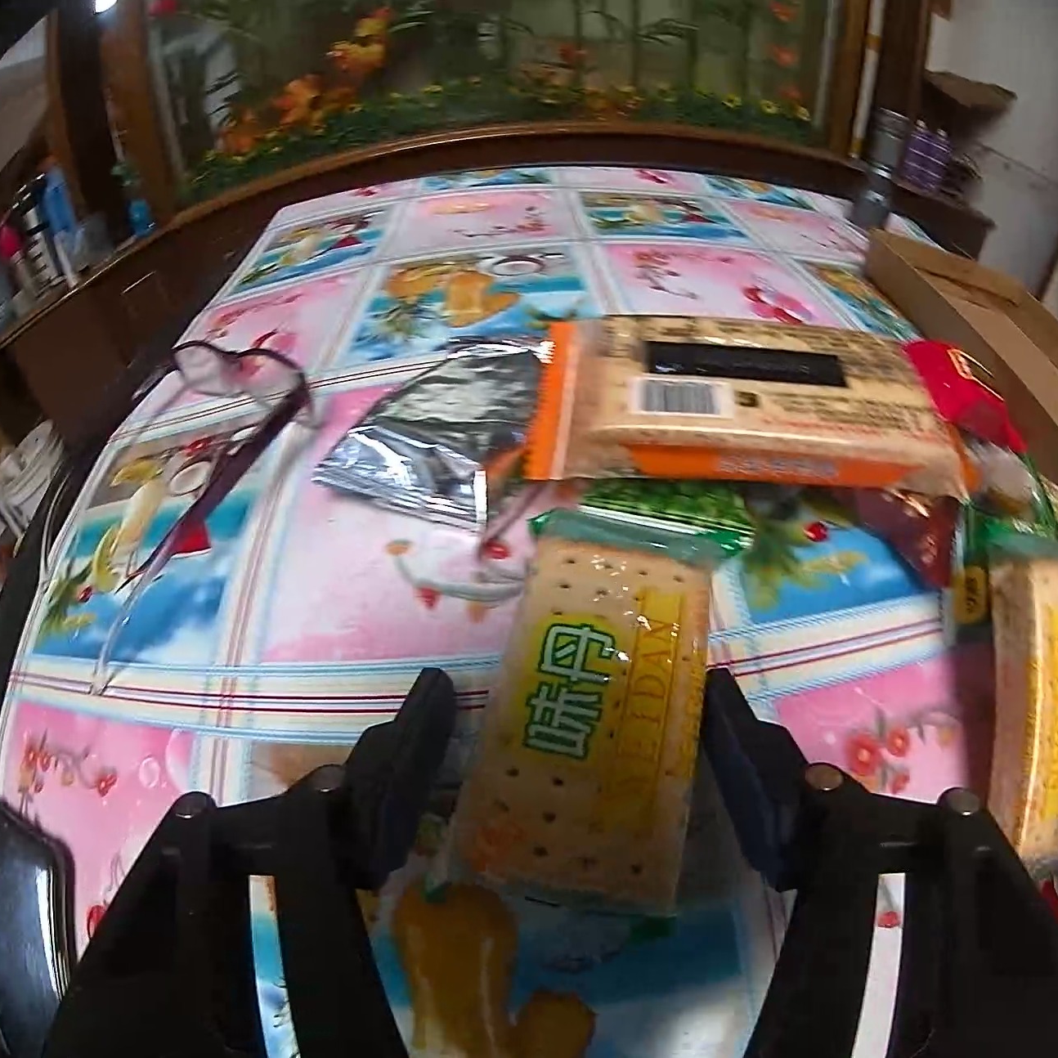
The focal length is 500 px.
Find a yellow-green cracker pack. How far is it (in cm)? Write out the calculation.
Location: (594, 715)
Endpoints: (491, 693), (700, 728)
Apparent size = sqrt((700 - 491)^2 + (728 - 693)^2) = 212 px
True size: about 4.6 cm
Distance = focal length * true size / apparent size = 500 * 4.6 / 212 = 10.8 cm
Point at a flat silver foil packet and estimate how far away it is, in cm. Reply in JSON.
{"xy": [447, 437], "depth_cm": 15.3}
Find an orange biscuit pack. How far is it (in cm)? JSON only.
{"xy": [750, 405], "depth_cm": 12.3}
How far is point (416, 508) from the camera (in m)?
0.155
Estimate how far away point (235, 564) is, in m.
0.149
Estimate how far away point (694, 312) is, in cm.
24.1
